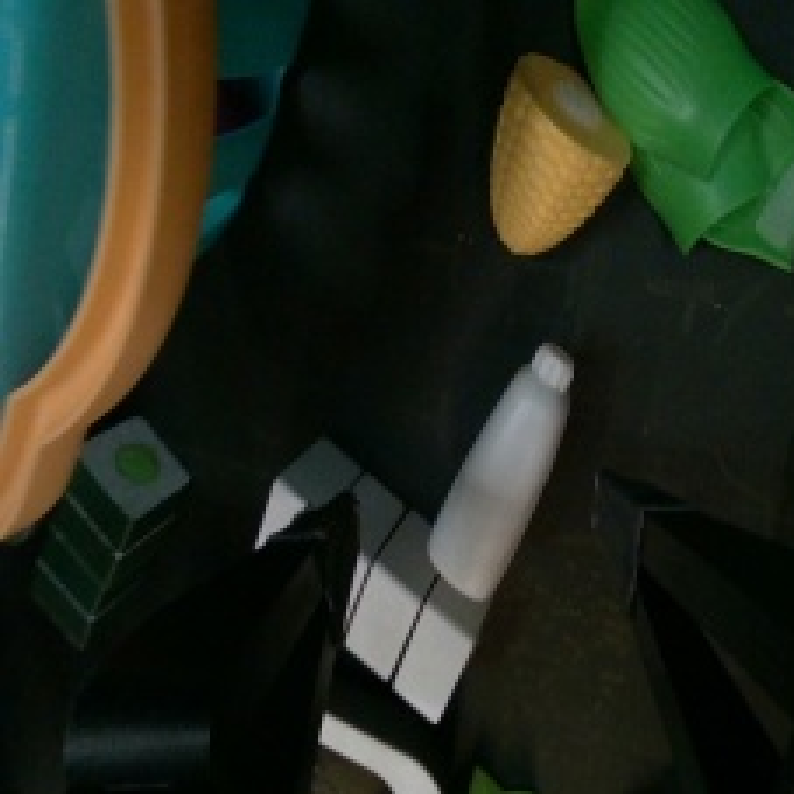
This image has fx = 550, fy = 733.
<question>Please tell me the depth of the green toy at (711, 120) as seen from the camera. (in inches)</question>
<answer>approx. 5.9 in</answer>
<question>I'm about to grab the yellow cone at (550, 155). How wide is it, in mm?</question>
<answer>approx. 38 mm</answer>
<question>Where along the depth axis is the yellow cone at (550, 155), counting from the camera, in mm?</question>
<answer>approx. 150 mm</answer>
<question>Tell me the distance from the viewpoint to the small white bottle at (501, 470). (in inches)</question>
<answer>approx. 6.9 in</answer>
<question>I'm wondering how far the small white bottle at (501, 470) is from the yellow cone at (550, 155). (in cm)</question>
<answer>approx. 7.2 cm</answer>
